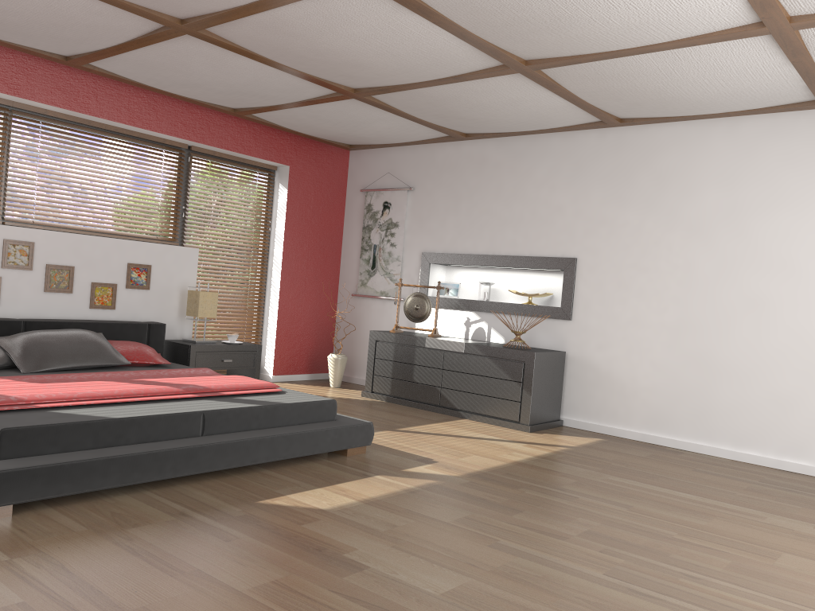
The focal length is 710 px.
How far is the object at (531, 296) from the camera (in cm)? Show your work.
Edge pixels: (509, 291), (552, 294)
Real size ≈ 37.7 cm
Size in the image = √((552 - 509)² + (294 - 291)²) = 43 px
Depth = focal length × real size / size in the image = 710 × 37.7 / 43 = 622.5 cm
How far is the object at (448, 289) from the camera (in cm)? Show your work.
Edge pixels: (439, 291), (458, 291)
Real size ≈ 18.4 cm
Size in the image = 458 - 439 = 19 px
Depth = focal length × real size / size in the image = 710 × 18.4 / 19 = 687.6 cm
